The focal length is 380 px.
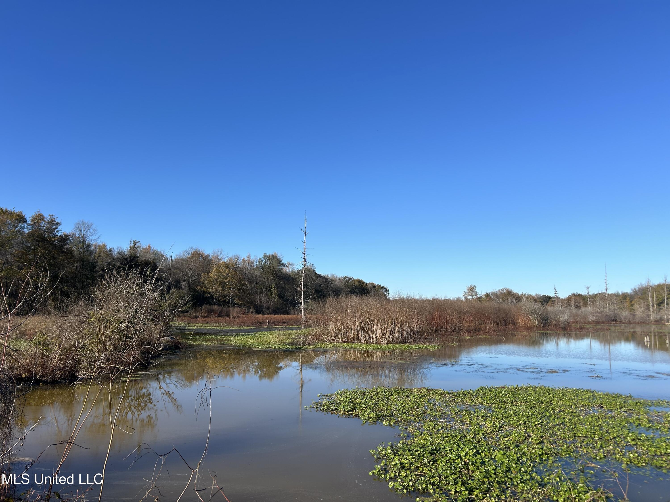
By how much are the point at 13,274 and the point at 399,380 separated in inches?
964

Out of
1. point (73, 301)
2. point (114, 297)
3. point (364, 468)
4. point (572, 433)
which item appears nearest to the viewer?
point (364, 468)

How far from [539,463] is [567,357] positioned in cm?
1447

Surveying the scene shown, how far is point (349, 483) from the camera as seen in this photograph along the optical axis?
187 inches

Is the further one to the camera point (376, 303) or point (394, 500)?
point (376, 303)

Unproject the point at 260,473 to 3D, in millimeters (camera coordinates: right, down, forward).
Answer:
(-966, 2910, 5008)

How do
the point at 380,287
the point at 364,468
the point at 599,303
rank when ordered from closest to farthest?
the point at 364,468 → the point at 599,303 → the point at 380,287

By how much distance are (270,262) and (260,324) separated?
18.0 metres

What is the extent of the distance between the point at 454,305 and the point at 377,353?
596 inches

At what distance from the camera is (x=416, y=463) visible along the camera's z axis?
5059mm

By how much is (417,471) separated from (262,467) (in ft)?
6.81

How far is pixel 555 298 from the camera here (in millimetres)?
58000

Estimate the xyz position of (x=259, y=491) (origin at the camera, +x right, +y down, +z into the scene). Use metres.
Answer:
(-0.90, 2.84, 4.53)

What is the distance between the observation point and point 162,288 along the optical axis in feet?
48.4

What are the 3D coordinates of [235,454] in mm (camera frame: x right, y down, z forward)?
(-1456, 2998, 5641)

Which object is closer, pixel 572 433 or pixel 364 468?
pixel 364 468

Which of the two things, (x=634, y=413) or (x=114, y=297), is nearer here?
(x=634, y=413)

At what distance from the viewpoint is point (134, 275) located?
20.5 metres

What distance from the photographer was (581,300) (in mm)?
62156

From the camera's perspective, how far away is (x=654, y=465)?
16.8ft

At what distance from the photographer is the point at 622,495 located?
14.1ft

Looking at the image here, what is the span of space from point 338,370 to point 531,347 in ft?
44.8

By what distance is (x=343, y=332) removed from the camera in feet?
67.9
